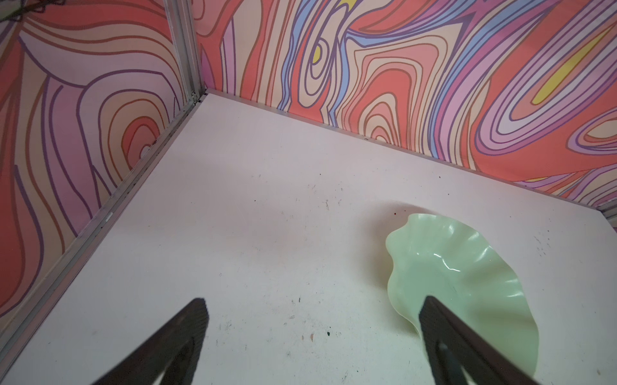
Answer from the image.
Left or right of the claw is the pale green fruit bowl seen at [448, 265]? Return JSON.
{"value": "right"}
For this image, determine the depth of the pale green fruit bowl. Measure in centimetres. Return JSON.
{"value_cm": 38.6}
